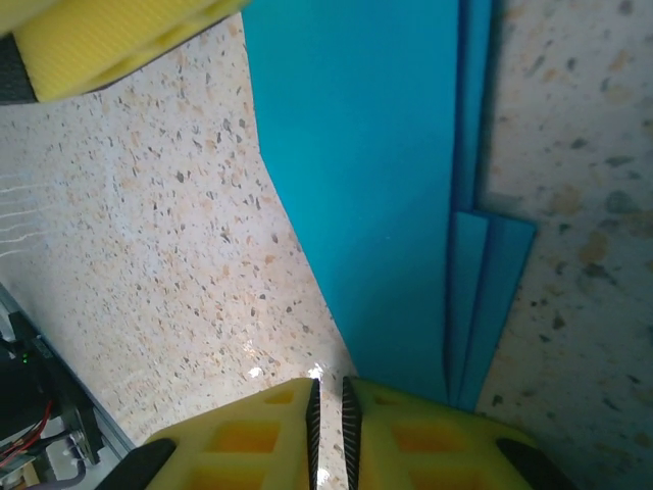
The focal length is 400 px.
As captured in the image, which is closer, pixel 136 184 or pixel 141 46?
pixel 141 46

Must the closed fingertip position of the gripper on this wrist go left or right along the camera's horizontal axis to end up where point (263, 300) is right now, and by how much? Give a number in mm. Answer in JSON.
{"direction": "left", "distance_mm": 19}

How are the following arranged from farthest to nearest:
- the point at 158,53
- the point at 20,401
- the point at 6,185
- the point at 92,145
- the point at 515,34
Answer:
the point at 20,401
the point at 6,185
the point at 92,145
the point at 158,53
the point at 515,34

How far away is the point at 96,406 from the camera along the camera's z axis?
301 mm

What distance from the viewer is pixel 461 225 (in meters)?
0.061

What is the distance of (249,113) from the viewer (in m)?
0.089

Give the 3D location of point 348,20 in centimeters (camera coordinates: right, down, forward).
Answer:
(0.3, -3.6, 6.3)

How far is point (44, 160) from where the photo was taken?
204mm

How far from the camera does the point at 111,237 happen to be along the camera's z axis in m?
0.171

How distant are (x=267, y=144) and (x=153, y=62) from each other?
0.051m

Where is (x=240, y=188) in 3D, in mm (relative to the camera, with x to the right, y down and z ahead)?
(-22, -15, 99)

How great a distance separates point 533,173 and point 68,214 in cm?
22.0

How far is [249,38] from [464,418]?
82 millimetres

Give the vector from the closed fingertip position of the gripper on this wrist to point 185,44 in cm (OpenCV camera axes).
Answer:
(-3.6, -8.5, 0.4)

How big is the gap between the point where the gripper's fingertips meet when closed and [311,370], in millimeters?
11

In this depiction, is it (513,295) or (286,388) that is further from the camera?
(286,388)

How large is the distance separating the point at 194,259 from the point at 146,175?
33 mm

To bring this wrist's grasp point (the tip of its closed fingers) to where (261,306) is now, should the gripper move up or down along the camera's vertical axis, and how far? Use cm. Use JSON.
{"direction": "up", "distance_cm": 1.9}

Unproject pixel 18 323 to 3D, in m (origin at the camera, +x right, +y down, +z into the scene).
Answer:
(-0.322, 0.077, 0.411)

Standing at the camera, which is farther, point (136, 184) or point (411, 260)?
point (136, 184)

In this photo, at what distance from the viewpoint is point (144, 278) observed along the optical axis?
0.520 ft

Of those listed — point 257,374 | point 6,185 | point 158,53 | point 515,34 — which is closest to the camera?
point 515,34

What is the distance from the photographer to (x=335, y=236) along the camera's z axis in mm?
79

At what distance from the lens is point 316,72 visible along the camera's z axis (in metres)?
0.071

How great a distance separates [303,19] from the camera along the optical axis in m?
0.068

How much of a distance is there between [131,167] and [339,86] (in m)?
0.098
